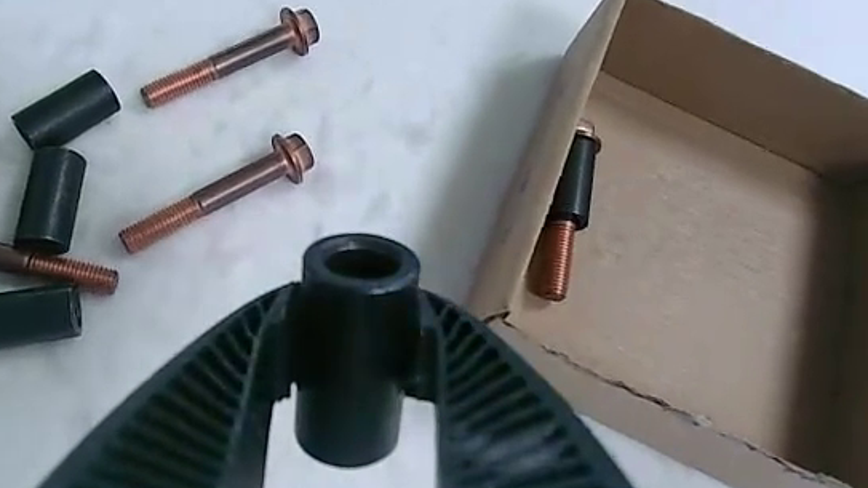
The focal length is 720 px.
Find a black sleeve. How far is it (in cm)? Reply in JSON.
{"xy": [357, 378], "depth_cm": 12.6}
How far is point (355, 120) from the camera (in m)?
0.30
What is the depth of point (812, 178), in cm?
34.2
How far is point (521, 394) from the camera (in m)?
0.10
